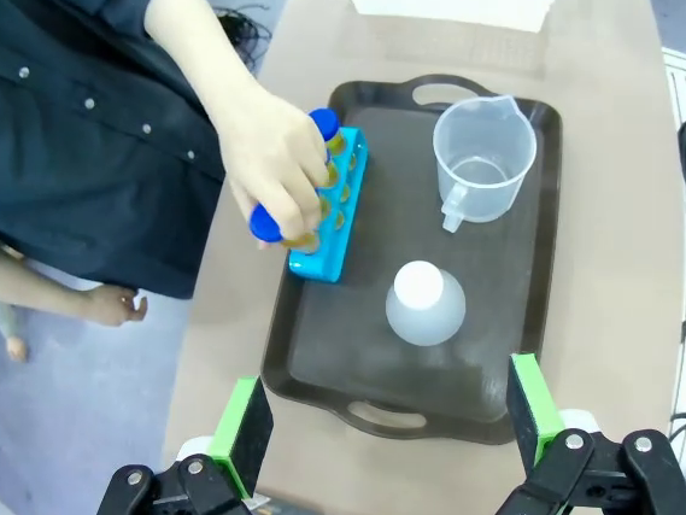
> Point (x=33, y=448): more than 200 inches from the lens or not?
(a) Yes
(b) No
(b)
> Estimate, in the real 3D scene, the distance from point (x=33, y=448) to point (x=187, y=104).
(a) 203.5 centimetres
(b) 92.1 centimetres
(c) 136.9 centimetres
(a)
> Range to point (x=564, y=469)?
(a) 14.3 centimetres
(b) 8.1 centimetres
(b)
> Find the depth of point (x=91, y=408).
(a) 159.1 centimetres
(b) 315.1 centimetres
(a)
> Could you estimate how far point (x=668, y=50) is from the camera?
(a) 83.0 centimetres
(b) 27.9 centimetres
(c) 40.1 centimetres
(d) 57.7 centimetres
(d)
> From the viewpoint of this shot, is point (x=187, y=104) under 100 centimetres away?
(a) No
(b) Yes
(b)
